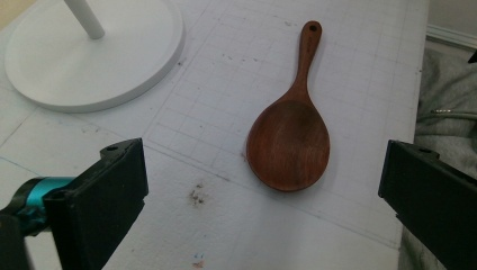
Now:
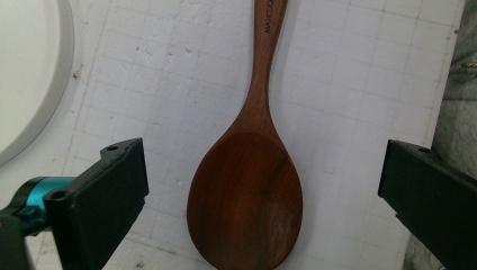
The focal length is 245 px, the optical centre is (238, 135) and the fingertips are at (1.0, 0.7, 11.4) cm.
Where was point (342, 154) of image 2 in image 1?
[355, 127]
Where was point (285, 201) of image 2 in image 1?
[317, 144]
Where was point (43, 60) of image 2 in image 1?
[165, 50]
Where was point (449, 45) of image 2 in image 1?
[417, 77]
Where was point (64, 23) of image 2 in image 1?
[183, 35]
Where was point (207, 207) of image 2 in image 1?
[261, 142]
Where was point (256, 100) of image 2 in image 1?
[300, 84]
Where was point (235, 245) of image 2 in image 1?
[279, 170]
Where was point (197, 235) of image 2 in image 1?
[252, 161]
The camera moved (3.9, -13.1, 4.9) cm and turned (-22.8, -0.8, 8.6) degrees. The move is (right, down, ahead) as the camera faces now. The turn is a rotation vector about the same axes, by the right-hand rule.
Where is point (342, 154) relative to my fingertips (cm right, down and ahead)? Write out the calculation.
In image 1: (355, 127)
Lens distortion: small
With the camera's turn undone = (355, 127) rotated by (22.8, 0.8, -8.6) degrees = (362, 1)
Shift in y = 1 - 154 = -153 px
Pixels from centre = 1 - 135 = -134 px
Depth = (focal length × move down - pixels from centre × move ahead) / shift = (245 × (-13.1) - (-134) × 4.9) / (-153) = (-3209.5 - (-656.6)) / (-153) = -2552.9 / (-153) = 16.7 cm
Right of the camera = (x - centre x) × depth / focal length = (342 - 238) × 16.7 / 245 = 7.1 cm
Down from the camera = (y - centre y) × depth / focal length = (154 - 135) × 16.7 / 245 = 1.3 cm
Offset = (right, down, depth) - fingertips = (7.1, 1.3, 16.7) - (1.0, 0.7, 11.4) = (6.1, 0.6, 5.3) cm
Would the fingertips close on that exact spot? no
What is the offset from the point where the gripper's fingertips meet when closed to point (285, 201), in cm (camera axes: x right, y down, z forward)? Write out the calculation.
In image 1: (317, 144)
Lens distortion: small
With the camera's turn undone = (317, 144) rotated by (22.8, 0.8, -8.6) degrees = (320, 29)
Shift in y = 29 - 201 = -172 px
Pixels from centre = 29 - 135 = -106 px
Depth = (focal length × move down - pixels from centre × move ahead) / shift = (245 × (-13.1) - (-106) × 4.9) / (-172) = (-3209.5 - (-519.4)) / (-172) = -2690.1 / (-172) = 15.6 cm
Right of the camera = (x - centre x) × depth / focal length = (285 - 238) × 15.6 / 245 = 3.0 cm
Down from the camera = (y - centre y) × depth / focal length = (201 - 135) × 15.6 / 245 = 4.2 cm
Offset = (right, down, depth) - fingertips = (3.0, 4.2, 15.6) - (1.0, 0.7, 11.4) = (2.0, 3.5, 4.2) cm
Would the fingertips close on that exact spot? no
